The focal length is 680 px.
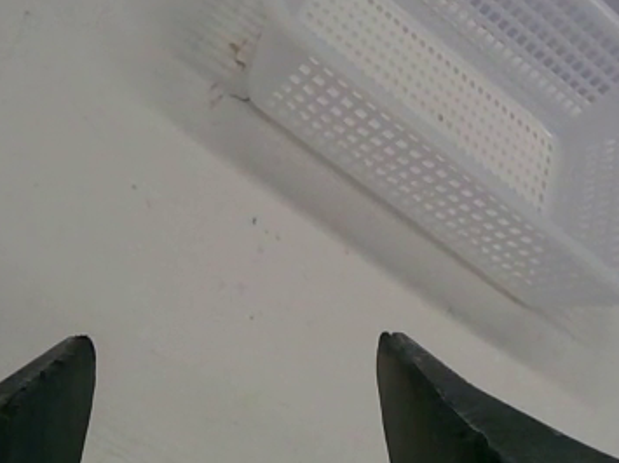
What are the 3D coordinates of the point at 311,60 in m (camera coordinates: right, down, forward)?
(0.000, -0.093, 0.368)

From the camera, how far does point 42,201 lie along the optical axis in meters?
0.355

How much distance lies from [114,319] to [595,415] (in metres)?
0.370

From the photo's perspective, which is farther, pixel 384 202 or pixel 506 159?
pixel 506 159

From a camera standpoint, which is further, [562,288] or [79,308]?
[562,288]

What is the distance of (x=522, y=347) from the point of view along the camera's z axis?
505mm

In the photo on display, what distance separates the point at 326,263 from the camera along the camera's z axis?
44.0 cm

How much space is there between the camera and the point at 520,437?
0.091 m

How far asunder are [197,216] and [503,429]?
12.77 inches

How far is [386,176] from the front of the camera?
0.444 metres

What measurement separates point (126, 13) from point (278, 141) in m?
0.129

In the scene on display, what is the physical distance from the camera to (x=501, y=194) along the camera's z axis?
39.2cm

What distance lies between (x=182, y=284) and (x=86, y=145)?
97 mm

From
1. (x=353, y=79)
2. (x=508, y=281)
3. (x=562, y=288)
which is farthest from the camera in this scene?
(x=508, y=281)

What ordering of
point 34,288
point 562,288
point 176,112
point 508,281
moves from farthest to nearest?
point 508,281
point 562,288
point 176,112
point 34,288

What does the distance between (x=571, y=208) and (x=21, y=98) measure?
434 millimetres

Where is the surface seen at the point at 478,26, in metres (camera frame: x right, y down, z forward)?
(0.144, -0.175, 0.588)

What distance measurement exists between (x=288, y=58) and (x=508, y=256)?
0.200 m

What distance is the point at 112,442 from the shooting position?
0.327 m

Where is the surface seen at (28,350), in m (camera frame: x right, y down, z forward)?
(-0.137, 0.058, 0.322)

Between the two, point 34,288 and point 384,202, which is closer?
point 34,288

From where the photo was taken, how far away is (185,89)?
0.435 metres

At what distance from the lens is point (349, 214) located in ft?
1.529
